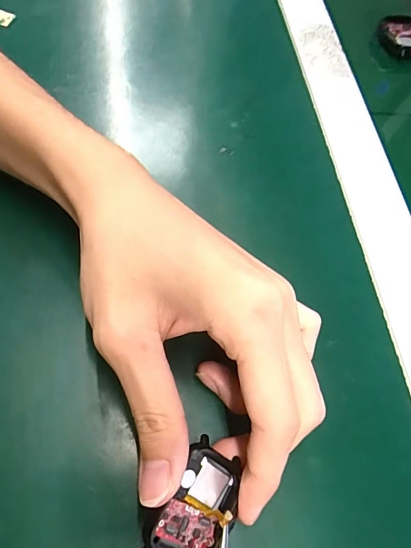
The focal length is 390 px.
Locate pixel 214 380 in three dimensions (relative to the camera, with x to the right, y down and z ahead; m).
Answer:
(0.004, 0.051, 0.181)

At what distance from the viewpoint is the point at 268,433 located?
144mm

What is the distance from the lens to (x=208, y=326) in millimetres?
146

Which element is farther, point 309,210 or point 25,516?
point 309,210

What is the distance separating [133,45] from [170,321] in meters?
0.252

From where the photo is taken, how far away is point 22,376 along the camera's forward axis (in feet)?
0.594

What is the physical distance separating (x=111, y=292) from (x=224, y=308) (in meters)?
0.046

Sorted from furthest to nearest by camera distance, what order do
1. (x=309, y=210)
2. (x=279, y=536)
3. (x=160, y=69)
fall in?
(x=160, y=69) > (x=309, y=210) > (x=279, y=536)

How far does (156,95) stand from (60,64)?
7.4cm

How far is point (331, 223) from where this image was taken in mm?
261

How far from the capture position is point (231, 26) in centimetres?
34.3

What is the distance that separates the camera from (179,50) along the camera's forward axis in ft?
1.033

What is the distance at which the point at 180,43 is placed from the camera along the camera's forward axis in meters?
0.319

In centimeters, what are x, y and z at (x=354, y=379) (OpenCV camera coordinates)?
(7.8, 5.7, 21.1)

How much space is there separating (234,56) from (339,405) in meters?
0.267

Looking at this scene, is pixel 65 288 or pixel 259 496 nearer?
pixel 259 496

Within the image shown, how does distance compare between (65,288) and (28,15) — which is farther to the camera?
(28,15)

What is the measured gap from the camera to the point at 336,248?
0.253 metres

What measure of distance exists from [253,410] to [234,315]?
38 millimetres

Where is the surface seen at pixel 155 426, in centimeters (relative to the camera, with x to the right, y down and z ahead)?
(-1.9, 5.9, 14.3)

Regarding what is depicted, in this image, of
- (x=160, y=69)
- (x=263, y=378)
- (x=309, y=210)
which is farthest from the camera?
(x=160, y=69)

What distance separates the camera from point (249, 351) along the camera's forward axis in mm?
141
